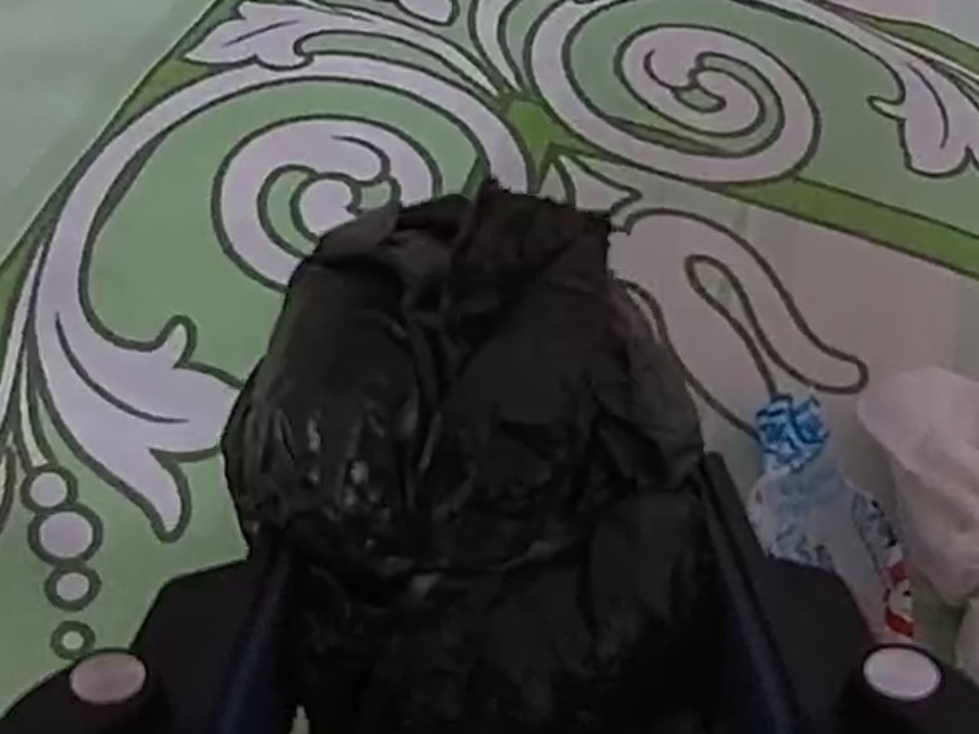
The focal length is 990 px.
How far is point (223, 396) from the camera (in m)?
0.178
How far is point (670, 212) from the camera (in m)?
0.217
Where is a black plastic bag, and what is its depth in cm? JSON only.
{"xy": [467, 439], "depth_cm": 9.3}
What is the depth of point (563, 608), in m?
0.092
